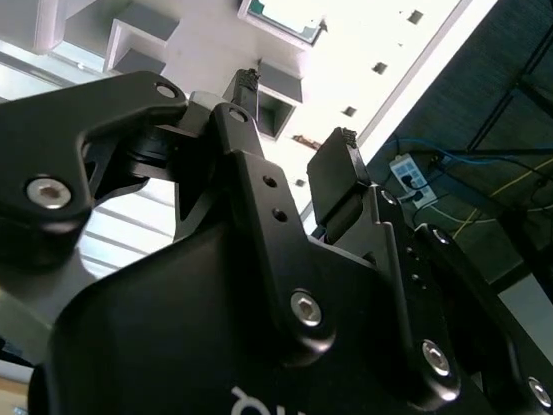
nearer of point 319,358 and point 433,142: Point 319,358
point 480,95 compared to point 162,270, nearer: Point 162,270
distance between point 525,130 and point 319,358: 54.8 inches
